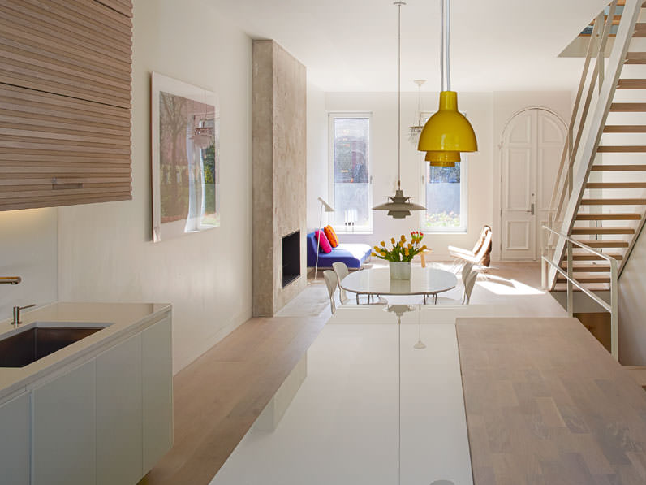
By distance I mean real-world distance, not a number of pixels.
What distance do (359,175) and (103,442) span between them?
770 cm

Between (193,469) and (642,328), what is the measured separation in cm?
436

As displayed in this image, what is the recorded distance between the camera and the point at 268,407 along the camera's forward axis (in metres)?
1.76

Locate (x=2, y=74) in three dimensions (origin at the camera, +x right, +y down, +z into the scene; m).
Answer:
(-1.08, -0.60, 2.24)

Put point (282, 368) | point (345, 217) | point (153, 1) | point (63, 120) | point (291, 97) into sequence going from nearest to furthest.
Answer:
1. point (63, 120)
2. point (153, 1)
3. point (282, 368)
4. point (291, 97)
5. point (345, 217)

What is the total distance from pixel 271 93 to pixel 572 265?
137 inches

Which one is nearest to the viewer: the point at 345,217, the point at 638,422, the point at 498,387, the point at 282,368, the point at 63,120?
the point at 638,422

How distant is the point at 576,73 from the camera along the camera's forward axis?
7.54m

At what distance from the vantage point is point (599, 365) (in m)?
1.82

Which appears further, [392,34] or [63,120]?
[392,34]

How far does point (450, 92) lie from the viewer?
1788 mm

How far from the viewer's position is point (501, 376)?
1777 millimetres

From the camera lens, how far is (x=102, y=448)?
8.72ft

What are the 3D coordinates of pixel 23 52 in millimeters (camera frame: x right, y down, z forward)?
(-1064, -712, 2320)

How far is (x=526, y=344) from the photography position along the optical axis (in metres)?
2.09

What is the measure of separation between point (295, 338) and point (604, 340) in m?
3.27

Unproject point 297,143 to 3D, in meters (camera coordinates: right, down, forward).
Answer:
(-0.26, -1.22, 7.10)

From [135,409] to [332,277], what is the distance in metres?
2.09

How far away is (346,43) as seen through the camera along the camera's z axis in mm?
5980

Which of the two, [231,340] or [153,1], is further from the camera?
[231,340]

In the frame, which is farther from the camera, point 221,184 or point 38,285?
point 221,184

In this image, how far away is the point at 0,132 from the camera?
2.26 meters

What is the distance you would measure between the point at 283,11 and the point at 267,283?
2742mm
